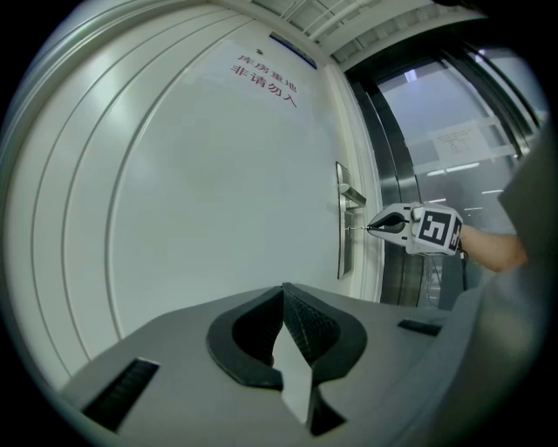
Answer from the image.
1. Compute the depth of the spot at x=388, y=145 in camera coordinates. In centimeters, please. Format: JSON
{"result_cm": 60.7}
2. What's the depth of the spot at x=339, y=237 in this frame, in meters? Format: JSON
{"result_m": 0.330}
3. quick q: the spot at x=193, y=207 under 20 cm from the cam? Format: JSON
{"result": true}
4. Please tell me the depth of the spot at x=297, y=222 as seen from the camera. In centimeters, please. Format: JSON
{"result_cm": 24.3}
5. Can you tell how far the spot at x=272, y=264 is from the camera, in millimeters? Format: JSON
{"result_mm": 202}
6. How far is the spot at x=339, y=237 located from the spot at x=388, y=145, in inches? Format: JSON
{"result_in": 30.5}
